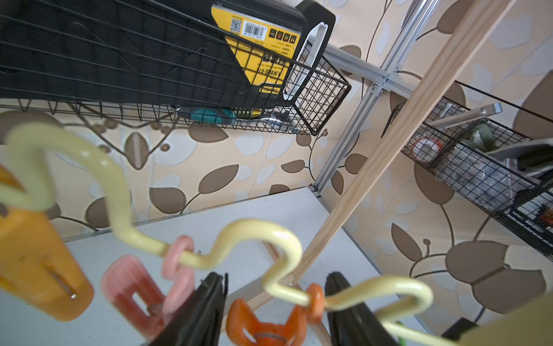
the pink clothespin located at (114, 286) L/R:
Left
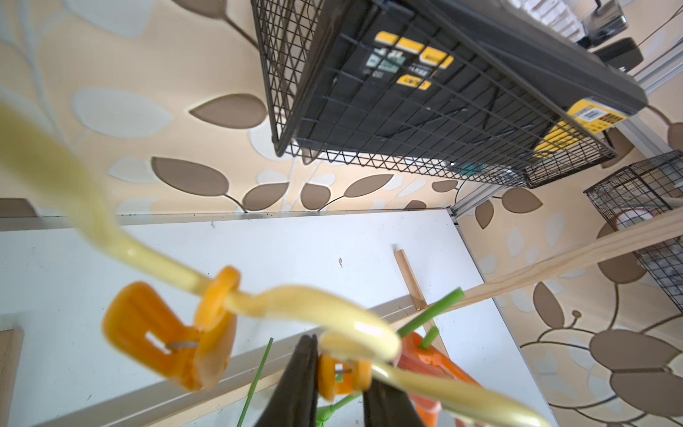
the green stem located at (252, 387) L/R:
Left
